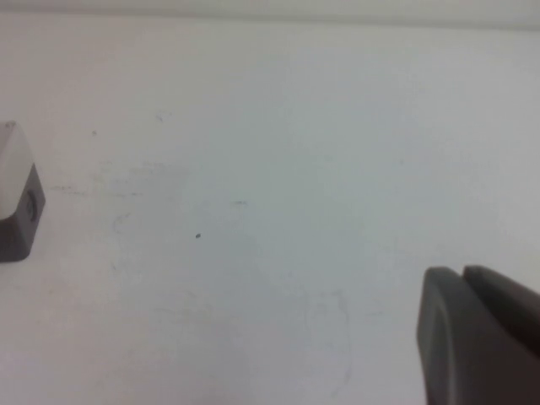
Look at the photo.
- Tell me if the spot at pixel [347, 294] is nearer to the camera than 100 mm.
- No
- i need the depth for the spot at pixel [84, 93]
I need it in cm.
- 51.3 cm
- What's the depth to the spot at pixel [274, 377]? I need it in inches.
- 10.1 in
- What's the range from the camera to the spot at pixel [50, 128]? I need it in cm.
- 45.6 cm
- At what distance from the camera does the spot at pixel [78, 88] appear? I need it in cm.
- 52.2 cm
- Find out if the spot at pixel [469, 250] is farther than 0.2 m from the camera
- Yes
